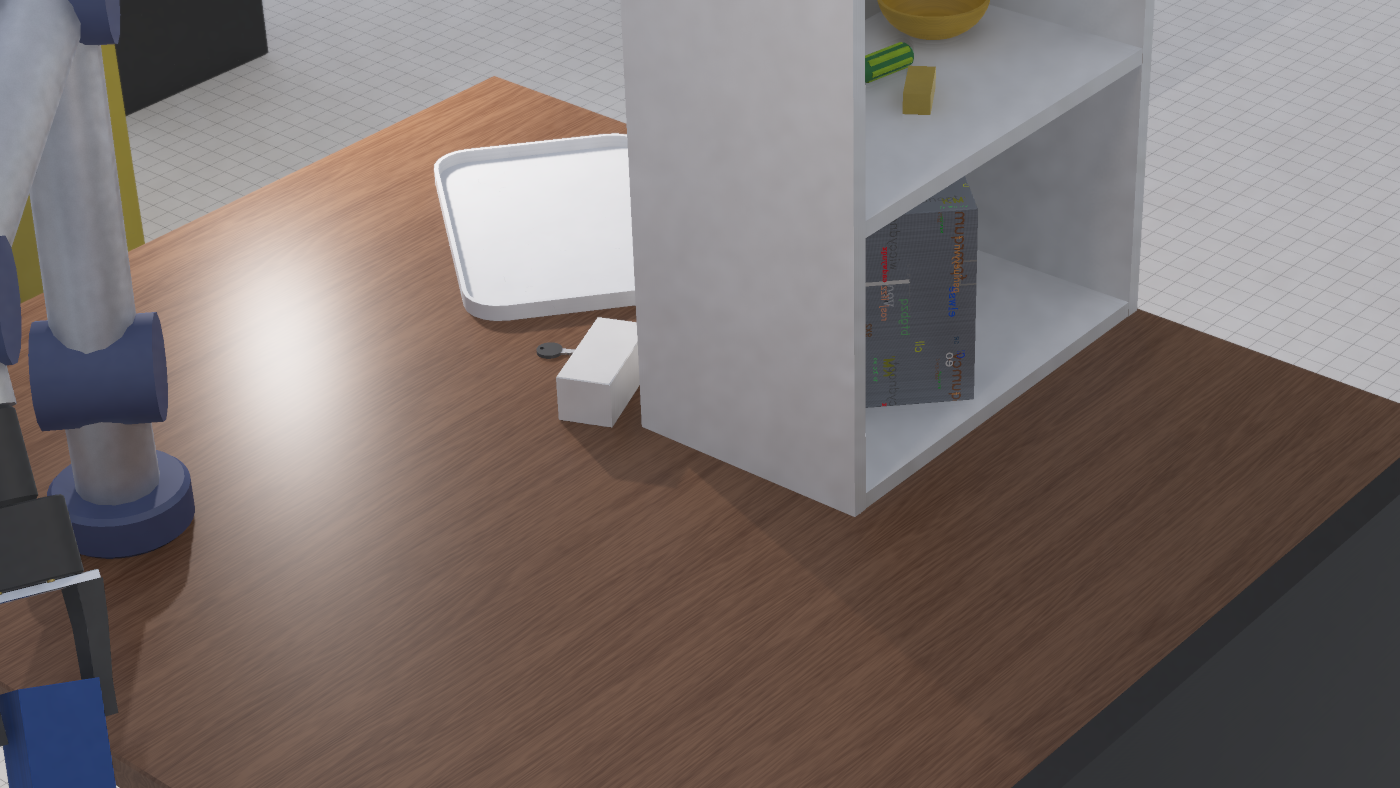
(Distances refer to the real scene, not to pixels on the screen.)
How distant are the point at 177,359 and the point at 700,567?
53.3cm

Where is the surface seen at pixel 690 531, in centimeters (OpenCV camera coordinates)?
(-0.7, 10.1, 205.6)

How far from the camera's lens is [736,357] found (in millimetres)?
2076

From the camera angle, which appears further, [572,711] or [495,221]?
[495,221]

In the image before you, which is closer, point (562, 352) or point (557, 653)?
point (557, 653)

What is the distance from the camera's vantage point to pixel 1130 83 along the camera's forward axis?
2.201m

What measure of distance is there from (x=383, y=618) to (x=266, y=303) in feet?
1.576

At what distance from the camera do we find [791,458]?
2.083 m

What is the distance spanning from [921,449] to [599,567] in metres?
0.271

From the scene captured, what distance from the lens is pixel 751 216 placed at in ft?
6.566

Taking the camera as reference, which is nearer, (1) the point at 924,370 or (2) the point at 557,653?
(2) the point at 557,653

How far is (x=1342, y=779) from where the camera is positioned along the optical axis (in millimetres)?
1739

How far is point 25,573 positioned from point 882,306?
2.365 ft

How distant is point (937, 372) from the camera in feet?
7.081

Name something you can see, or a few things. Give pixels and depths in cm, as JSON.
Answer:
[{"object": "block", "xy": [919, 90], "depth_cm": 208.7}]

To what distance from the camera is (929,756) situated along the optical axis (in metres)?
1.825

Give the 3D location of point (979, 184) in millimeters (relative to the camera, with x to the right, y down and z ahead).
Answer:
(234, -176, 2349)

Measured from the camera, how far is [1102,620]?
6.384 feet
